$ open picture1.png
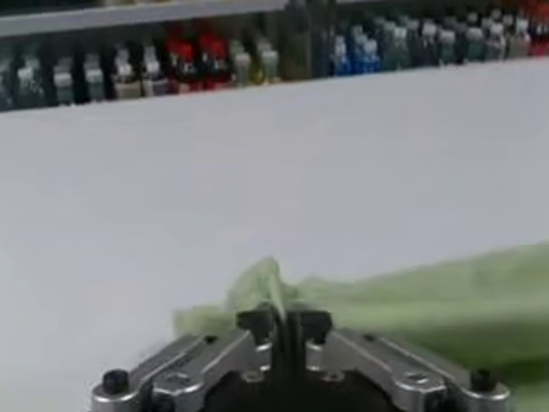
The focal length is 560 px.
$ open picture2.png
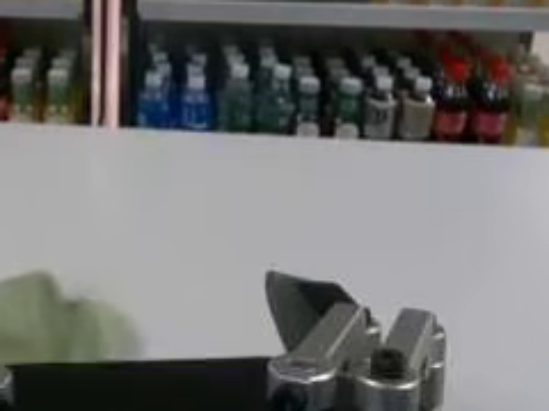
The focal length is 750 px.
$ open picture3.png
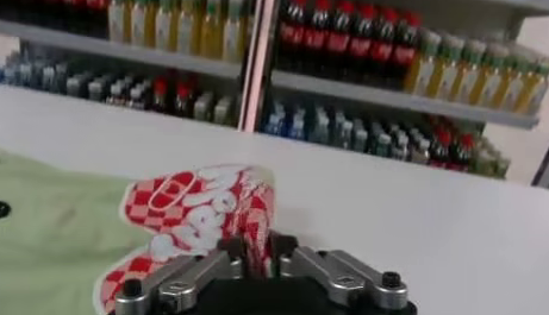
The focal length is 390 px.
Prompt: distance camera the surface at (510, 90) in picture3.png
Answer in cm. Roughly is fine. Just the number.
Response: 125

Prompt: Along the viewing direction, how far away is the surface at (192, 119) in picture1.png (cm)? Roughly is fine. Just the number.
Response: 51

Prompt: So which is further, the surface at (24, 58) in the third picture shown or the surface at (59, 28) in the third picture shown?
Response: surface at (24, 58) in the third picture shown

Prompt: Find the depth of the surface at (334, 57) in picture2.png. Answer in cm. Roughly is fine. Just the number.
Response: 159

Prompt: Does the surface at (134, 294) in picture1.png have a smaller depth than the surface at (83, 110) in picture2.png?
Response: Yes

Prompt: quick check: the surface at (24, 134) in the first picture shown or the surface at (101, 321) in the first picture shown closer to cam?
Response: surface at (101, 321) in the first picture shown

